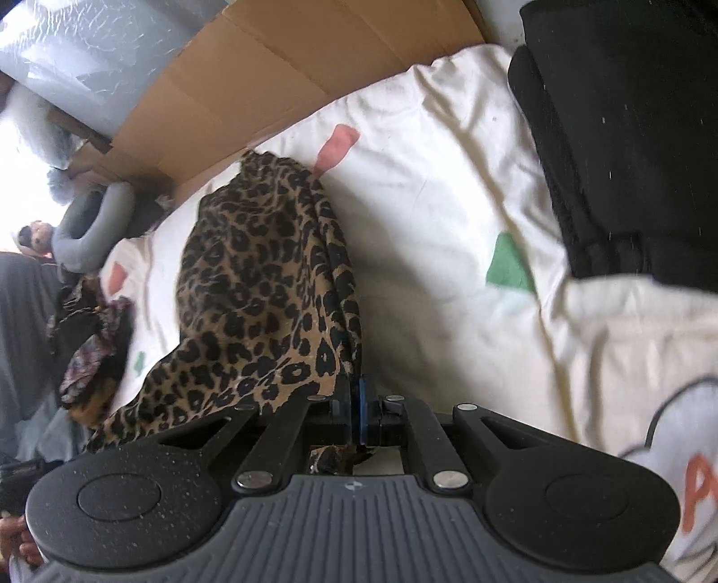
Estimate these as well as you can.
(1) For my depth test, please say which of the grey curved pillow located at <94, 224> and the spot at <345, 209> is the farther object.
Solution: the grey curved pillow located at <94, 224>
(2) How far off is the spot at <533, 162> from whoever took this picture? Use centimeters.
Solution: The spot at <533, 162> sits about 19.7 centimeters away.
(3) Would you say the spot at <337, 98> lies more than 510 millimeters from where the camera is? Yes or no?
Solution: No
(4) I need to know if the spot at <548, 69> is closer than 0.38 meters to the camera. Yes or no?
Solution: Yes
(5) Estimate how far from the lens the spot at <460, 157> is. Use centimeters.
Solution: Roughly 22.1 centimeters.
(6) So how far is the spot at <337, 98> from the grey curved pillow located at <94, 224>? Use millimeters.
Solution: Estimated: 622 millimeters.
